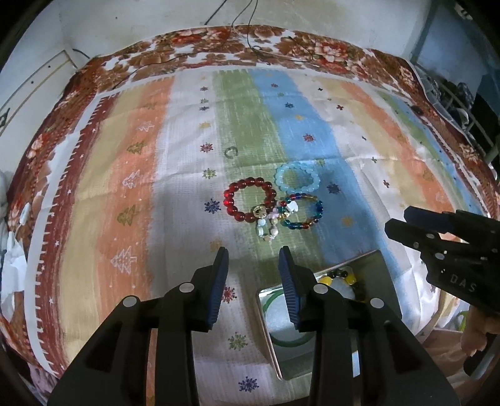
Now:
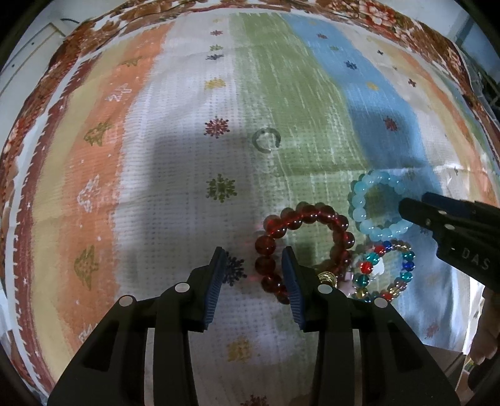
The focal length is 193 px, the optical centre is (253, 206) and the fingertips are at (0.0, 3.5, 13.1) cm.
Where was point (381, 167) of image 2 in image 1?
[296, 160]
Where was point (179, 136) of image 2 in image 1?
[187, 151]
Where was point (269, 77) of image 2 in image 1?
[234, 120]
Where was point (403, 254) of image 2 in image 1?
[314, 203]
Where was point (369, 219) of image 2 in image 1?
[286, 184]
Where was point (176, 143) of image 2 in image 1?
[186, 155]
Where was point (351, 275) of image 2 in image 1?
[276, 209]
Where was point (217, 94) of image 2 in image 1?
[206, 131]
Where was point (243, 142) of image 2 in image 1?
[219, 154]
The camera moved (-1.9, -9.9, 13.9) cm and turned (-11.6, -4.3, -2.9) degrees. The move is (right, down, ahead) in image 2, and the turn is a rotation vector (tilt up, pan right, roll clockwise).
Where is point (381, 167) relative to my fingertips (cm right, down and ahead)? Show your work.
Match in image 1: (296, 160)
Lens distortion: too large to triangulate
Depth: about 15.1 cm
Right of the camera: about 12.2 cm
Down from the camera: about -3.7 cm
Offset = (right, down, depth) - fingertips = (12.2, -3.7, 15.1) - (0.0, 3.5, 13.1) = (12.2, -7.2, 2.0) cm
Would closing now pinch that exact spot? no
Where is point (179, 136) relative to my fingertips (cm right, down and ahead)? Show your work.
Match in image 1: (187, 151)
Lens distortion: large, but it has little effect on this depth
Corrected for the turn = (187, 151) rotated by (11.6, 4.3, 2.9) degrees = (202, 104)
Parallax in y = 104 - 136 = -32 px
Pixels from centre = 104 - 206 = -102 px
Depth = (focal length * move down - pixels from centre * move ahead) / parallax = (193 * (-9.9) - (-102) * 13.9) / (-32) = (-1910.7 - (-1417.8)) / (-32) = -492.9 / (-32) = 15.4 cm
Right of the camera: about -6.5 cm
Down from the camera: about -6.2 cm
Offset = (right, down, depth) - fingertips = (-6.5, -6.2, 15.4) - (0.0, 3.5, 13.1) = (-6.5, -9.7, 2.3) cm
Would closing now pinch that exact spot? no
